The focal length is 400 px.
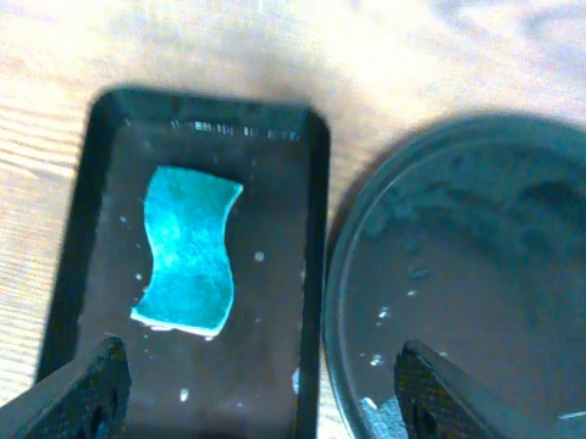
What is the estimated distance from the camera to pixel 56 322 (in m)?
0.260

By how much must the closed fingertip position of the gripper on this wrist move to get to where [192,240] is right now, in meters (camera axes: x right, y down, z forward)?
(-0.066, -0.018, 0.190)

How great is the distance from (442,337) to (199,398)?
196 millimetres

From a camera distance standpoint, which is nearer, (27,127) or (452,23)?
(27,127)

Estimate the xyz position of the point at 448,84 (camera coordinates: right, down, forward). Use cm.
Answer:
(14.7, -12.9, 38.9)

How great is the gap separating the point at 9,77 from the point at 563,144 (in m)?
0.498

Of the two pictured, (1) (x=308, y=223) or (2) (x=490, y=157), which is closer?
(1) (x=308, y=223)

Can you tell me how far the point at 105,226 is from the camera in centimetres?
30.6

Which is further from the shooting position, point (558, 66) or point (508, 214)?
point (558, 66)

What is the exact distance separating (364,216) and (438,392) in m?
0.264

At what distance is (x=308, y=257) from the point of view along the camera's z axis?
0.324 metres

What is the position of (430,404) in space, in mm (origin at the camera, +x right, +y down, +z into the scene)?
(27, 37, 82)

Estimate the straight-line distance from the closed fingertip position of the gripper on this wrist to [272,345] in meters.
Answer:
0.219

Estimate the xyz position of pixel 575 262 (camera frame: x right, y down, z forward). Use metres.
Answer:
(0.243, 0.038, 0.359)

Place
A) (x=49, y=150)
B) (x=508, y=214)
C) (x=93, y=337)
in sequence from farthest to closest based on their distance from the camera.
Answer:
(x=508, y=214)
(x=49, y=150)
(x=93, y=337)

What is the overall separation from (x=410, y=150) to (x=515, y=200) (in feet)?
0.350

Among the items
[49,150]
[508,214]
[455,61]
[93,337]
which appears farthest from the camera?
[455,61]

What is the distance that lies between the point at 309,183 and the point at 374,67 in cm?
13.6

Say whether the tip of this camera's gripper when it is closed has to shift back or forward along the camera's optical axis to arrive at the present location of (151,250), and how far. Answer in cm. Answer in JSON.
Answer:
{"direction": "forward", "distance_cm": 19.5}

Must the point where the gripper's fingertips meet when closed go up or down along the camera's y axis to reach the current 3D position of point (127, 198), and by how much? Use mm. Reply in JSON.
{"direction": "up", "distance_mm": 51}

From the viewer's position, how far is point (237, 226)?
0.322m

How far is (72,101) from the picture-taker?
329mm

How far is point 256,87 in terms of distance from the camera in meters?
0.359

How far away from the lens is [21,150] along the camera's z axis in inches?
12.30

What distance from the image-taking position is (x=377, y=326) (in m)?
0.319

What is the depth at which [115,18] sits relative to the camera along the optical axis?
0.355 metres

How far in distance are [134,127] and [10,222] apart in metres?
0.125
